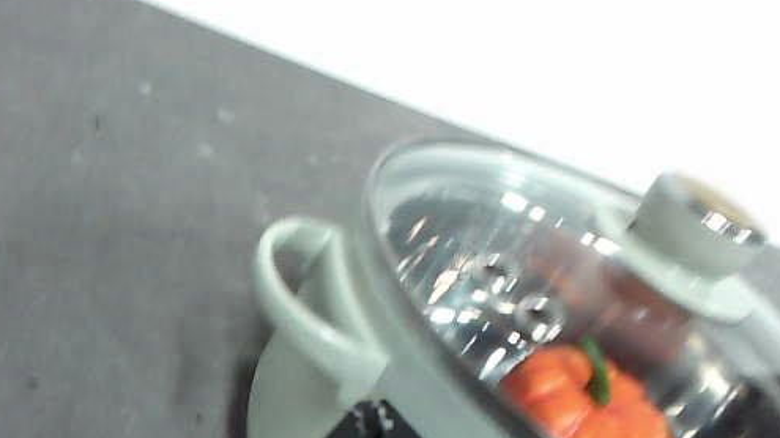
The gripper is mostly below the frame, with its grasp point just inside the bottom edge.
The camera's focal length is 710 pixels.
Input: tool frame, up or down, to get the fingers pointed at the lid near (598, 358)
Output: down
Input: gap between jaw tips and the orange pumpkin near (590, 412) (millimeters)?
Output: ~190 millimeters
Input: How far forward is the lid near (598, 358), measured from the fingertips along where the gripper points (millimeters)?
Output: ~165 millimeters
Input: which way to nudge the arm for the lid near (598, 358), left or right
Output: right
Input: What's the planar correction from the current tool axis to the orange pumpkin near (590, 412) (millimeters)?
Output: right 90 millimeters, then down 84 millimeters
